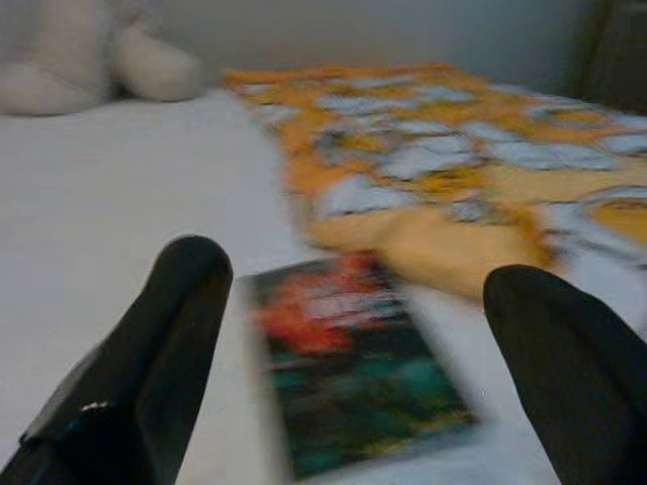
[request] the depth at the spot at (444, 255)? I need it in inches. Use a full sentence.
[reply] The distance from the camera to the spot at (444, 255) is 15.3 inches.
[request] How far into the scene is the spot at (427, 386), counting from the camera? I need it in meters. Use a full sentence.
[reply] Relative to the camera, the spot at (427, 386) sits at a depth of 0.296 meters.
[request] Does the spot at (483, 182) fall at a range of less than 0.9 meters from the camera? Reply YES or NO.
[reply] YES
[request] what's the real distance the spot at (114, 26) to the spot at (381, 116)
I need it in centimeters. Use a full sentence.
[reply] The direct distance between the spot at (114, 26) and the spot at (381, 116) works out to 64.6 centimeters.
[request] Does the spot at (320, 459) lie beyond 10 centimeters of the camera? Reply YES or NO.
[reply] YES
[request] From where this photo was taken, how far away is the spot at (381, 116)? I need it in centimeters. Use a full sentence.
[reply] In this image, the depth of the spot at (381, 116) is roughly 86.7 centimeters.
